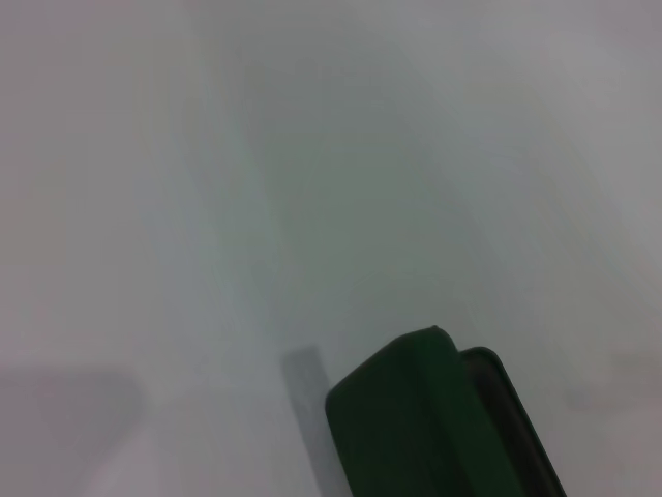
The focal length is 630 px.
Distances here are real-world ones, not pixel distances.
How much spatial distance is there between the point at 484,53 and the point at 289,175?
151mm

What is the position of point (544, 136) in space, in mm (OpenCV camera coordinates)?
(122, -64, 351)

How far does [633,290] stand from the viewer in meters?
0.314

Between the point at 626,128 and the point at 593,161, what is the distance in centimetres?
3.7

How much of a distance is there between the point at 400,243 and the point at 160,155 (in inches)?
4.73

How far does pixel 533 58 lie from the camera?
0.377 meters

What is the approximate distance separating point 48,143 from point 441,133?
0.636ft

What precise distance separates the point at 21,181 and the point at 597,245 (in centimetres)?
27.5

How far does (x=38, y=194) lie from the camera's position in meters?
0.274

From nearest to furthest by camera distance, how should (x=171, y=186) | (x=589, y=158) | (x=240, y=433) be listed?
(x=240, y=433) < (x=171, y=186) < (x=589, y=158)

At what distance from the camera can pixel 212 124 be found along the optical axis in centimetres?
30.9

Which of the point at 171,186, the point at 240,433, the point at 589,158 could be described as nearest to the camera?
the point at 240,433

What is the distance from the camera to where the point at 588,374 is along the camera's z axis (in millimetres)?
289

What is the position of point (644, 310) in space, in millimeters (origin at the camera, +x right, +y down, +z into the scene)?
(156, 29, 310)

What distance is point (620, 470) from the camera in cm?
27.1

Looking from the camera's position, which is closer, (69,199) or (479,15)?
(69,199)

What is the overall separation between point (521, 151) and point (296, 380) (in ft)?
0.592

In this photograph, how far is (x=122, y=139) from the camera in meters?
0.295

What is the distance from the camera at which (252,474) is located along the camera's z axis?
0.239 metres

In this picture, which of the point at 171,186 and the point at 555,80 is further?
the point at 555,80

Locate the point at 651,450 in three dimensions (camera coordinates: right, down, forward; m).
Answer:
(0.143, 0.087, 0.278)

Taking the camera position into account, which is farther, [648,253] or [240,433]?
[648,253]

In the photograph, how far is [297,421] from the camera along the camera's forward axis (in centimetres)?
25.1
